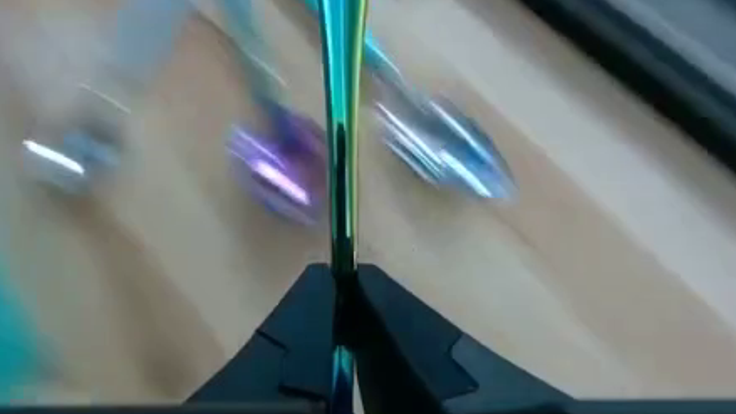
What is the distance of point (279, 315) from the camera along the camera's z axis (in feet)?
0.27

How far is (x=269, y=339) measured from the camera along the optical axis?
7.4 cm

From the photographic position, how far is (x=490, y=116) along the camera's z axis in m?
0.26

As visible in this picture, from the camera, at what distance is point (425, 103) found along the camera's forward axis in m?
0.26

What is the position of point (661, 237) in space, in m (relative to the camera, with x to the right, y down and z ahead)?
(0.119, 0.012, 0.238)

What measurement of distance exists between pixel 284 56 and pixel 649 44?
0.17 m

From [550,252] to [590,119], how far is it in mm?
69

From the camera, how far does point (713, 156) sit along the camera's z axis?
25.2cm

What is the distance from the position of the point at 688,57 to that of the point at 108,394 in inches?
11.26

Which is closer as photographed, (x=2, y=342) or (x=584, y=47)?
(x=2, y=342)

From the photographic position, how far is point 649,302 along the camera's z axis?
227 millimetres

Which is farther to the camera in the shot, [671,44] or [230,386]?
[671,44]

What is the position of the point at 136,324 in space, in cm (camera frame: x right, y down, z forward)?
(-9.6, 4.9, 21.8)

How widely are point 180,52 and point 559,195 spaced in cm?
19.7

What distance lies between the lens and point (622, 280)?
0.755 ft

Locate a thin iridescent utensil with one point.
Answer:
(339, 71)

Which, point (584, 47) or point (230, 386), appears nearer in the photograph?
point (230, 386)

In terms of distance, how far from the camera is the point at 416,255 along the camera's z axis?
0.23 meters
